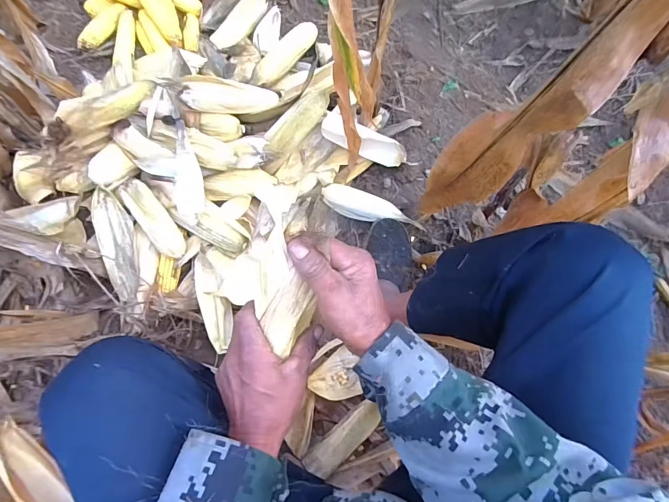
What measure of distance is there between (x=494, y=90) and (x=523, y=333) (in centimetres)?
93.3

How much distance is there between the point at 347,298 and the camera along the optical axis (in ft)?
1.114

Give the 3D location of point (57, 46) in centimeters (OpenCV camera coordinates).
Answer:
(-74.3, -54.9, 101.8)

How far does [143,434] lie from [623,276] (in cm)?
47.3

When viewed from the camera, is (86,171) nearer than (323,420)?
No

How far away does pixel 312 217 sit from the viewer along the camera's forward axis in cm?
92.1

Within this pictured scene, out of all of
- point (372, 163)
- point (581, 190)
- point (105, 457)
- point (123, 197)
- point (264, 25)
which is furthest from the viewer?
point (264, 25)

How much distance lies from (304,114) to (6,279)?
0.755 m

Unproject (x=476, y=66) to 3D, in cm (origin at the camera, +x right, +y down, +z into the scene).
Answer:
(42.4, -55.2, 113.3)

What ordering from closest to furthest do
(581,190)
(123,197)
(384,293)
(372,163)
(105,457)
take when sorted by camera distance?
(105,457)
(581,190)
(384,293)
(123,197)
(372,163)

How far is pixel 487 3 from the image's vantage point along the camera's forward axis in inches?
46.79

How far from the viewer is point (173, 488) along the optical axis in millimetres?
322

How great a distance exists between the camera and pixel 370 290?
1.148 ft

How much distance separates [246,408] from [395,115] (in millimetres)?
817

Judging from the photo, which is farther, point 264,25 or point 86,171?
point 264,25

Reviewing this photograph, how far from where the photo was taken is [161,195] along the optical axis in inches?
32.88

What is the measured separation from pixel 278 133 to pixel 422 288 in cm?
48.5

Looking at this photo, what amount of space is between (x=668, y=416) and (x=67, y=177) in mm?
1350

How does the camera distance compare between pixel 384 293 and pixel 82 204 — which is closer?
pixel 384 293

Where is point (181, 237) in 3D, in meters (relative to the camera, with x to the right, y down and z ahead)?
(-0.323, -0.029, 0.804)

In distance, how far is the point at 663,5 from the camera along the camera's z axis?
11.71 inches

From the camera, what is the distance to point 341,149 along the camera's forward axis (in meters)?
0.915

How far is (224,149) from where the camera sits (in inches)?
31.31
